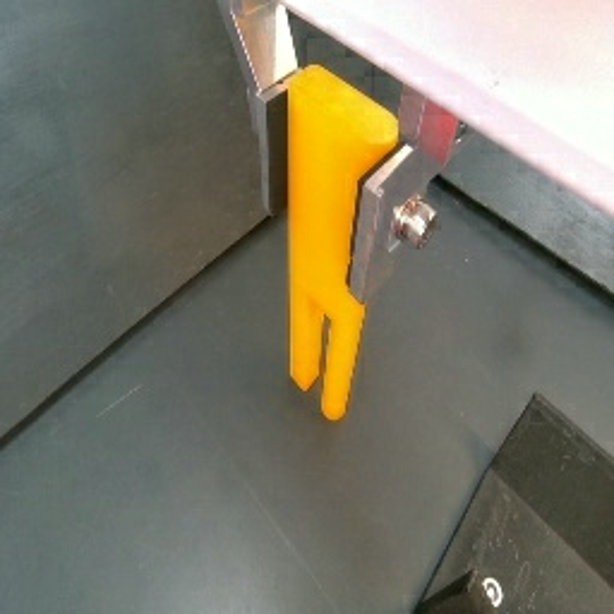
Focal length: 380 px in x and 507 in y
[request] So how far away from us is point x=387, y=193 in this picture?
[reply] 105 mm.
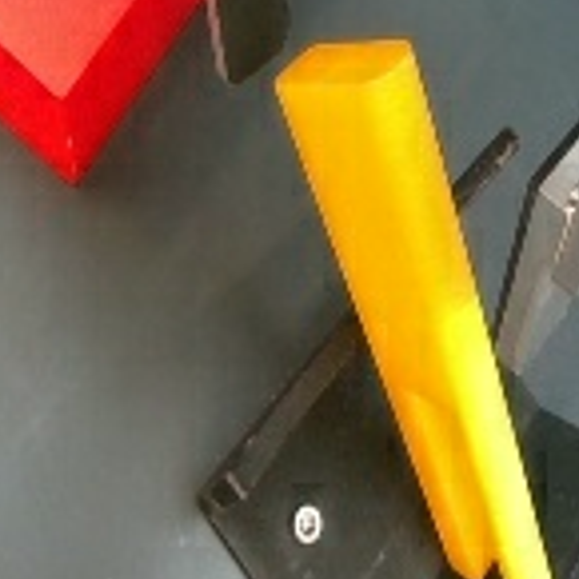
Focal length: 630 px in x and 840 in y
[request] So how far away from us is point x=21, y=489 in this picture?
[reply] 207 mm.
